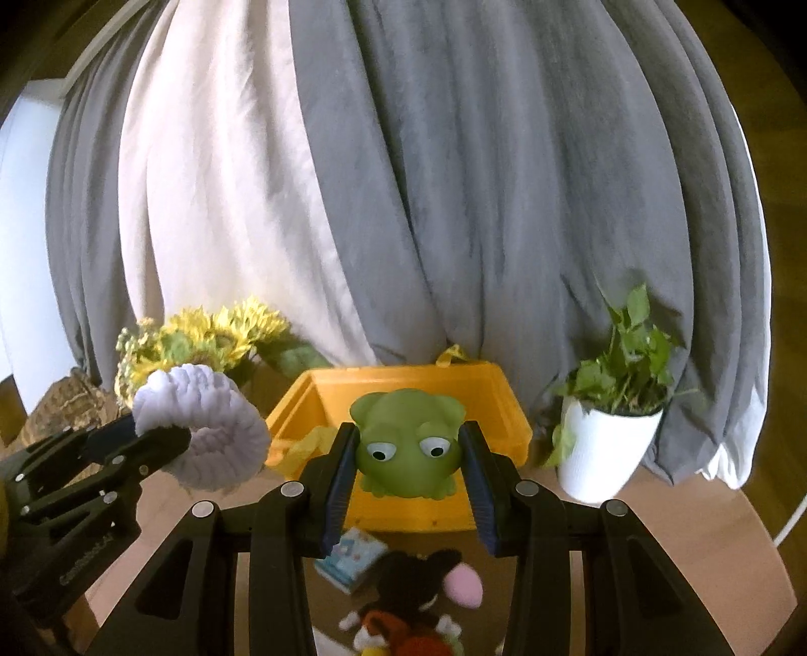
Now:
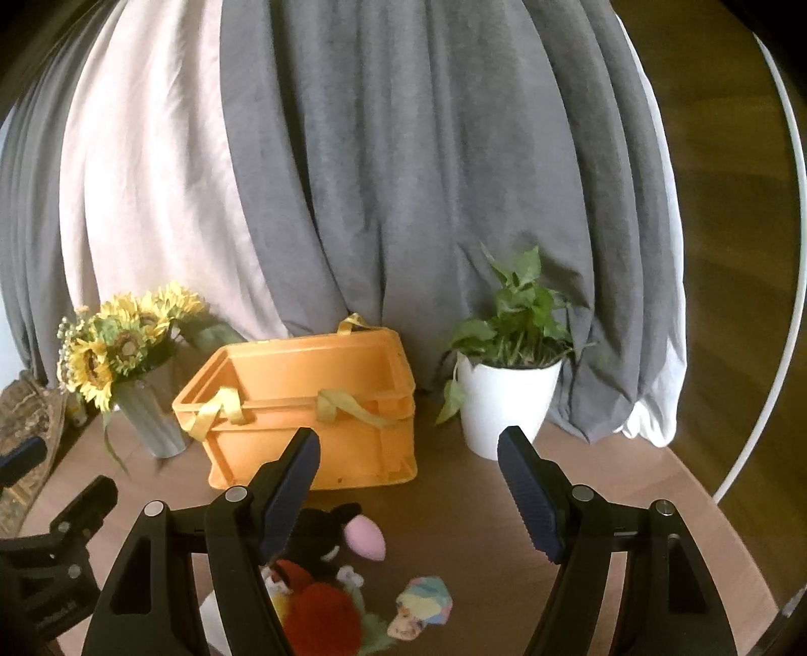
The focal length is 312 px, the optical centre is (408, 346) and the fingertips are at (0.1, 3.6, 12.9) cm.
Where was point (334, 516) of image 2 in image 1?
[432, 563]
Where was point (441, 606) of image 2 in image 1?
out of view
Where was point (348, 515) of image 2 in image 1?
[449, 564]
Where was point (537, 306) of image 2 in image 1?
[654, 352]
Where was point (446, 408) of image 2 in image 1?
[555, 454]
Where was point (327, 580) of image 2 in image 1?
[427, 632]
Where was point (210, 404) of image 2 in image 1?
[302, 443]
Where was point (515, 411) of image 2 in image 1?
[612, 456]
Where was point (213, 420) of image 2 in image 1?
[304, 459]
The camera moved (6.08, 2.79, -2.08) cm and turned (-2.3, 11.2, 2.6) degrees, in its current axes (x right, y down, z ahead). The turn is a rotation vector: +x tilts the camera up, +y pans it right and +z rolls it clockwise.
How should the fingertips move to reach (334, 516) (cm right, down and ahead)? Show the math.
In image 1: (432, 563)
Lens distortion: too large to triangulate
Depth by eye ≈ 27.9 cm
Right of the camera ≈ -7.5 cm
Down from the camera ≈ 17.5 cm
Offset = (right, down, depth) − fingertips = (-7.5, 17.5, 27.9) − (0.1, 3.6, 12.9) = (-7.6, 13.9, 15.0) cm
Between the fingers? no
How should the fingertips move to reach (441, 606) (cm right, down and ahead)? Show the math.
In image 1: out of view, so can't triangulate
Depth by eye ≈ 19.3 cm
Right of the camera ≈ 2.8 cm
Down from the camera ≈ 21.8 cm
Offset = (right, down, depth) − fingertips = (2.8, 21.8, 19.3) − (0.1, 3.6, 12.9) = (2.7, 18.2, 6.4) cm
Between the fingers? no
